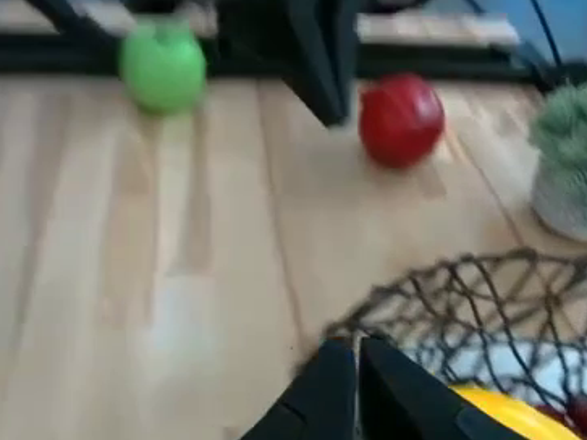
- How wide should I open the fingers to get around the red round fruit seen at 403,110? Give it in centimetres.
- 7.6 cm.
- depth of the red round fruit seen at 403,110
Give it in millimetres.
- 467 mm.
